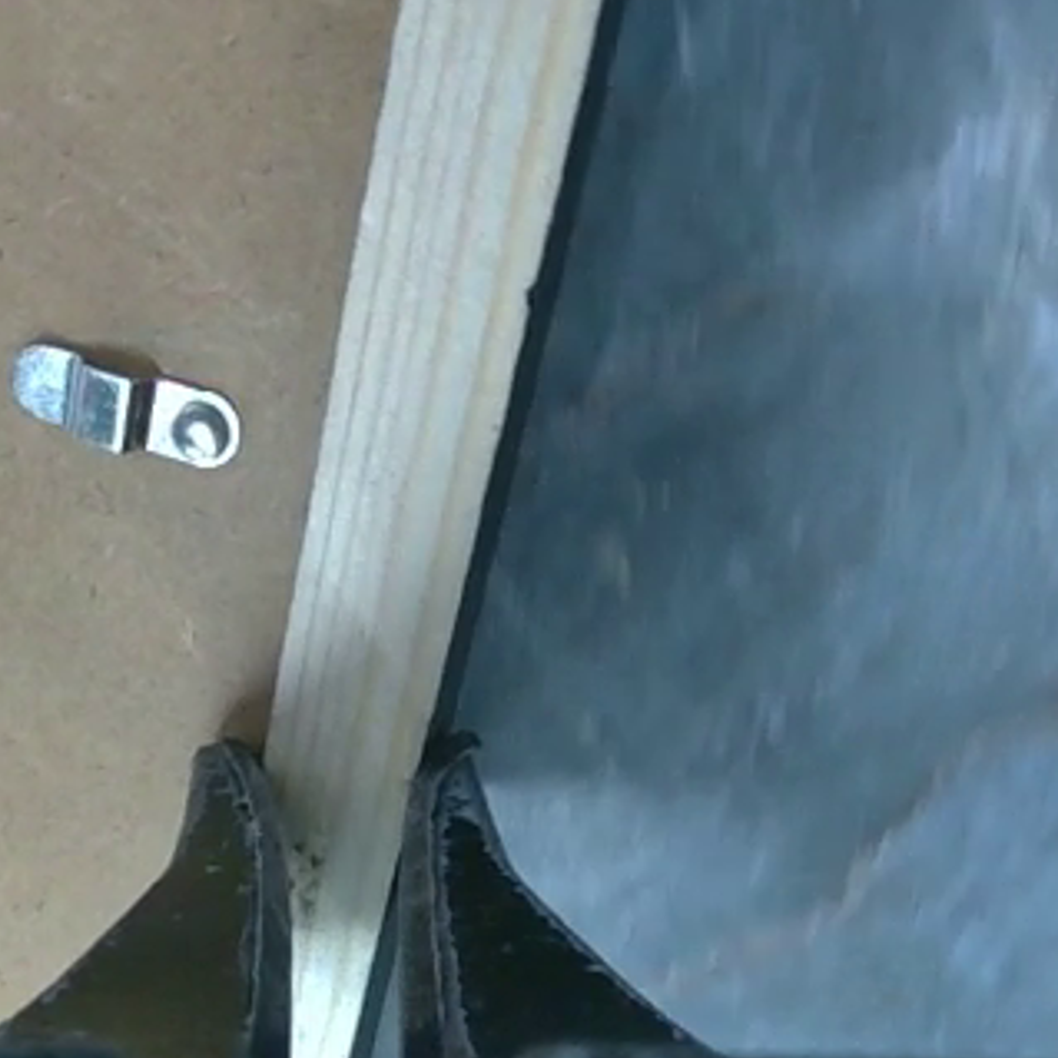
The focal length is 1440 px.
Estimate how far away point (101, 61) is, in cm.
12.7
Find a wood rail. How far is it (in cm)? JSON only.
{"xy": [465, 253], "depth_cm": 12.1}
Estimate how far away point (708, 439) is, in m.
0.13
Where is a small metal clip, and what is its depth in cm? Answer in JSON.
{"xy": [127, 409], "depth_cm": 13.4}
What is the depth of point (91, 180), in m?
0.13
